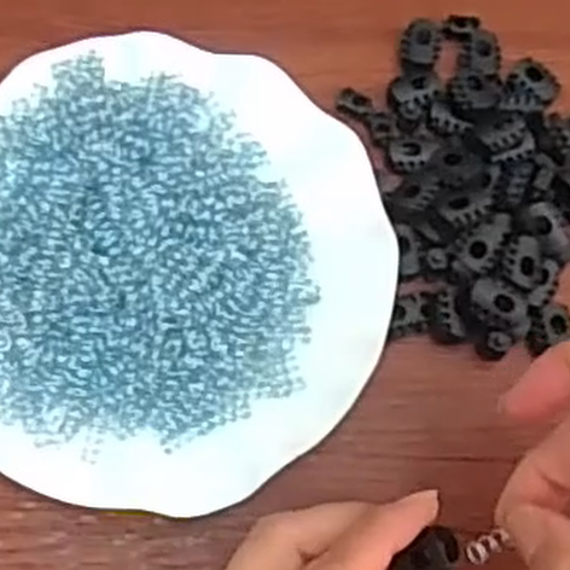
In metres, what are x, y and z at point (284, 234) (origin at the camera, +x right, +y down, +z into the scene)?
(0.000, -0.019, 0.373)

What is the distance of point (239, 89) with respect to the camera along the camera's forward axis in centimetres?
39.3

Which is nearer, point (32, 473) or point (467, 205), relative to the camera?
point (32, 473)

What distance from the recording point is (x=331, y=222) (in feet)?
1.242

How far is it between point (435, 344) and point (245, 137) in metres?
0.112

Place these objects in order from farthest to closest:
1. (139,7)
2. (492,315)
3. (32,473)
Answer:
(139,7)
(492,315)
(32,473)

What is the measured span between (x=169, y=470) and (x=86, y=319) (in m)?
0.063

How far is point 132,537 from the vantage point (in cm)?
36.1

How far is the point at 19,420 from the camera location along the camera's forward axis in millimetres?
341

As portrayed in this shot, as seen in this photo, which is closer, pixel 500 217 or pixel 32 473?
pixel 32 473

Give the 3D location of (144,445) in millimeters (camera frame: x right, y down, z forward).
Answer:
(-51, 58, 347)

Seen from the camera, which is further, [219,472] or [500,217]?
[500,217]

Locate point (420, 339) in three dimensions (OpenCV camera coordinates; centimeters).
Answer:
(5.4, 2.2, 39.0)

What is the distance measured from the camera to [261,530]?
11.71 inches

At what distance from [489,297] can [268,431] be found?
0.099 metres

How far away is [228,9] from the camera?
445 millimetres

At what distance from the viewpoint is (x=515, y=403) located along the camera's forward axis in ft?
0.983

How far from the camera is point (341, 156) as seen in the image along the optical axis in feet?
1.260

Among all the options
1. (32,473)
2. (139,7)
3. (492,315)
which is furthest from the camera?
(139,7)

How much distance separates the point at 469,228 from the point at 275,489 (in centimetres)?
12.5

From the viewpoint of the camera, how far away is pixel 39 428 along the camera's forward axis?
34.0 cm

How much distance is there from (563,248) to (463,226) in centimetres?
4.1

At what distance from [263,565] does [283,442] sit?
0.203 ft
